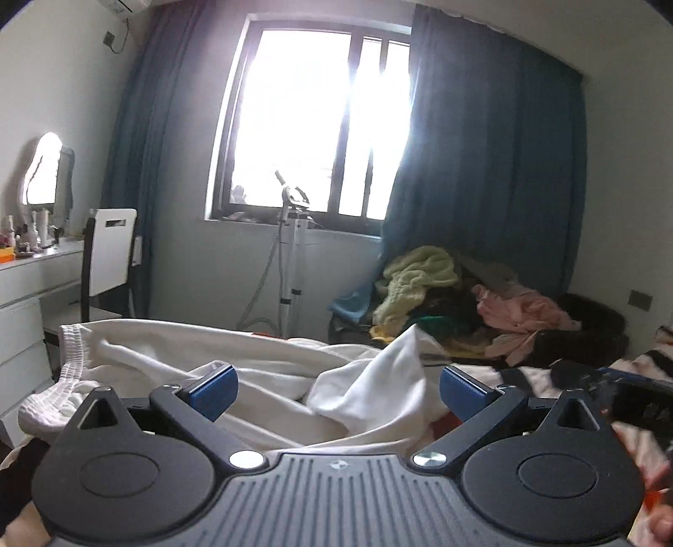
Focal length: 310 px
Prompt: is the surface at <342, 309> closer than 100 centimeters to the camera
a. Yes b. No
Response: b. No

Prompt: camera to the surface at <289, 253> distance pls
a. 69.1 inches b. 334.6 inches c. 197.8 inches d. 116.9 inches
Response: a. 69.1 inches

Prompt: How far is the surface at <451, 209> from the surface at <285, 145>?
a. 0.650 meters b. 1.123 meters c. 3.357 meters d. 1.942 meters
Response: b. 1.123 meters

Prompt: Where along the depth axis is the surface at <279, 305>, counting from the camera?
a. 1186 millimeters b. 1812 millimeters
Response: b. 1812 millimeters

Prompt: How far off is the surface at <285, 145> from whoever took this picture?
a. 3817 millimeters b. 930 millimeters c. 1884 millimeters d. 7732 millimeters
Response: c. 1884 millimeters

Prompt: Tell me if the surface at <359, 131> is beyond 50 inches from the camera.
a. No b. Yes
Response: b. Yes

